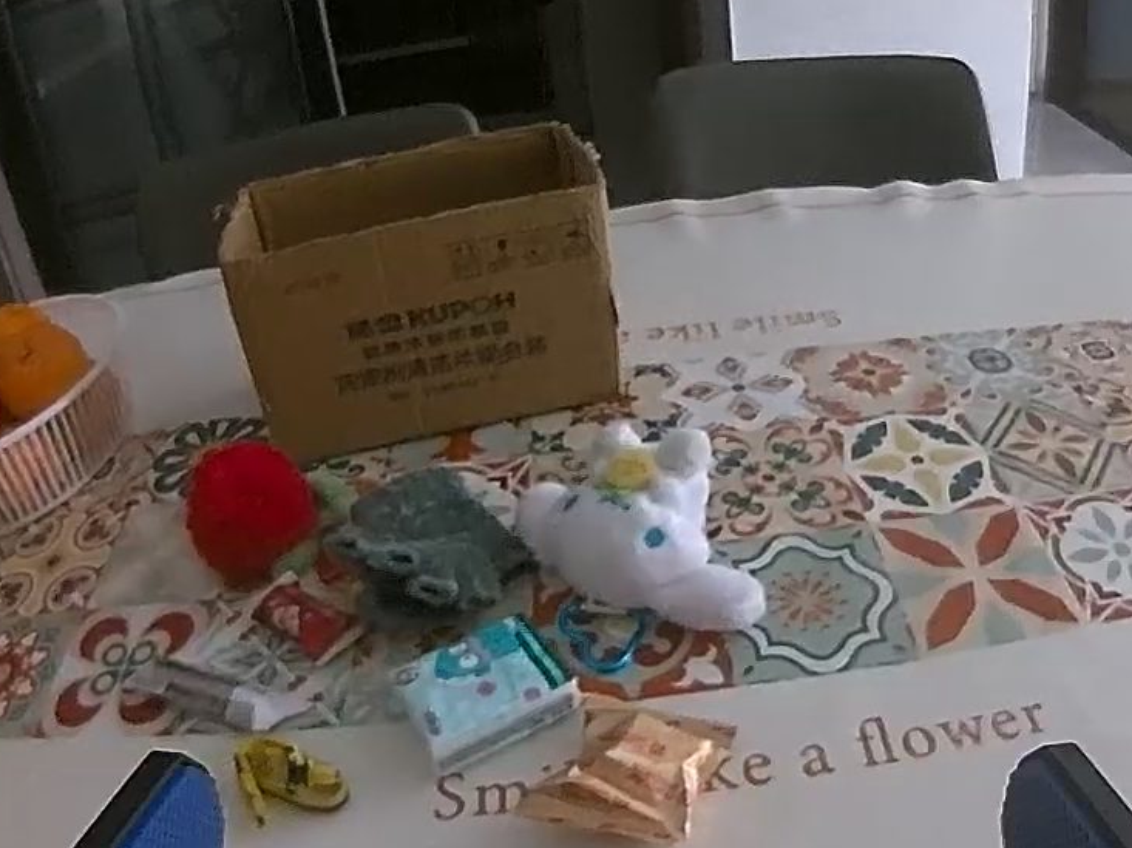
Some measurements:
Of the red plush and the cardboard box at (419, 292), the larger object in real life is the cardboard box.
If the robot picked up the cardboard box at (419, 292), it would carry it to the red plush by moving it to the left in the frame.
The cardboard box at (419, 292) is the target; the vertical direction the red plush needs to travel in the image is up.
